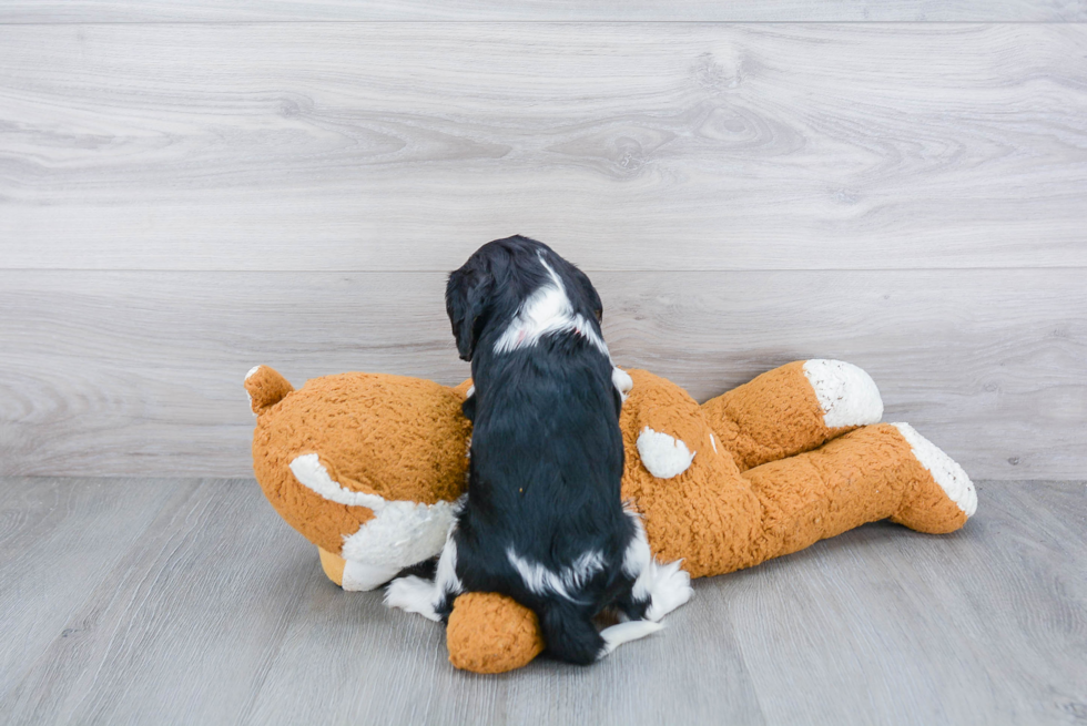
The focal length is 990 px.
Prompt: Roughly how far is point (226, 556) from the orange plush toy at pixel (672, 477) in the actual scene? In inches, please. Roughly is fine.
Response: 14

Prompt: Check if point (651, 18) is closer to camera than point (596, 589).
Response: No

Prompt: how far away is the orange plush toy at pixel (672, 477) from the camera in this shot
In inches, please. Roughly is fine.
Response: 29

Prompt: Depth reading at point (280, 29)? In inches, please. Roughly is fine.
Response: 31

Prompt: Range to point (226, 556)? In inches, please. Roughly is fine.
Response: 31

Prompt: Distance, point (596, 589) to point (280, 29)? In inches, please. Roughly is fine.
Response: 20

